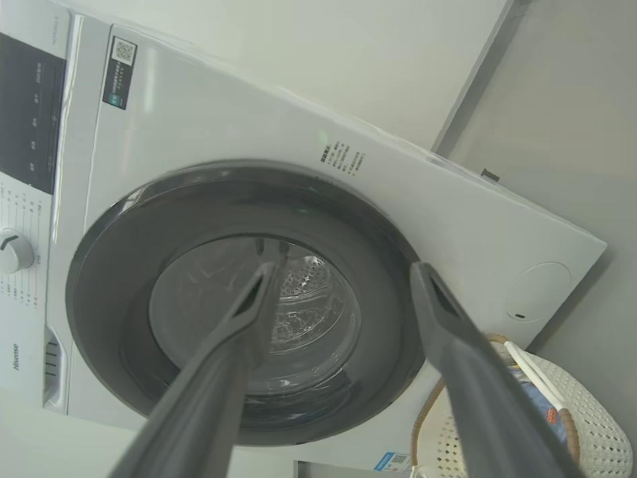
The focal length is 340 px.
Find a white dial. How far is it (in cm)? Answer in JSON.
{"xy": [8, 250], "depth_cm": 38.4}
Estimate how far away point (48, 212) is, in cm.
38.1
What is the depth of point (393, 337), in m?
0.446
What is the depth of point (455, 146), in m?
1.045
